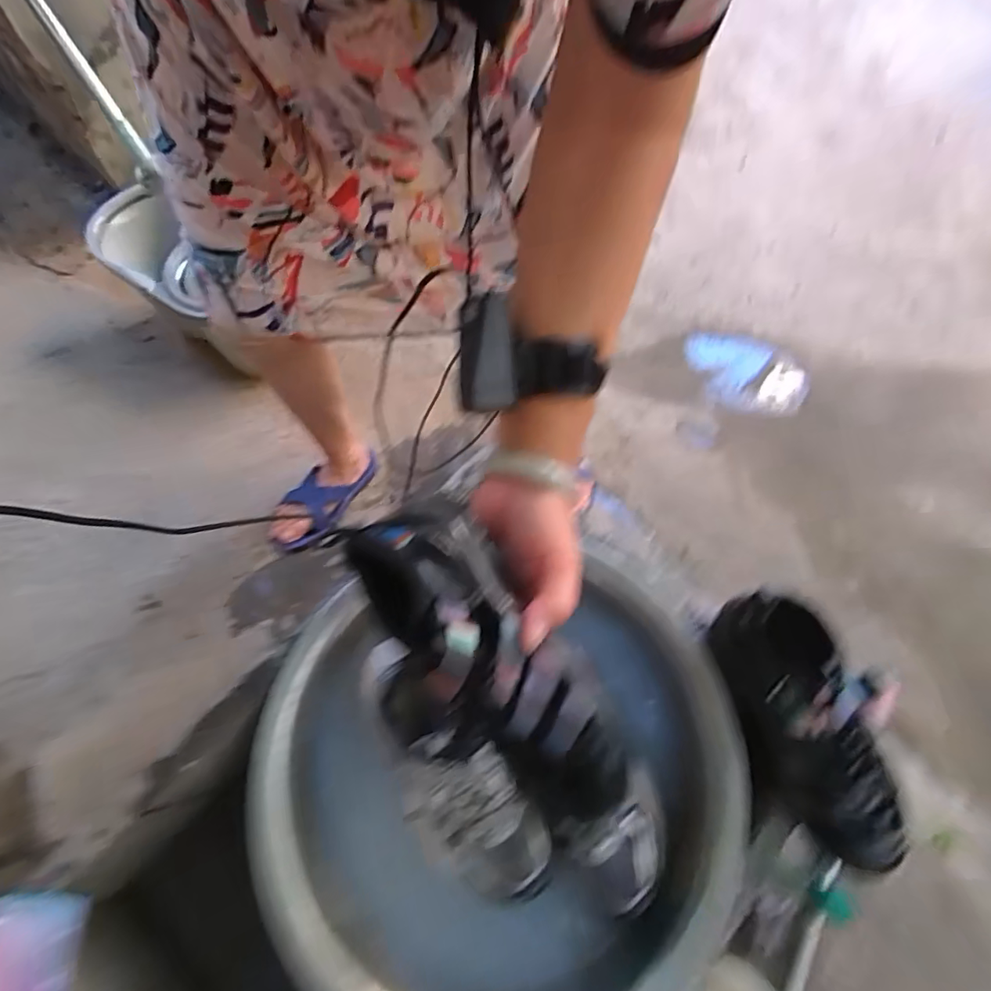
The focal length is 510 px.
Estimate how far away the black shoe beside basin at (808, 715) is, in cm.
40.9
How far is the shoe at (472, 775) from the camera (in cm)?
41.7
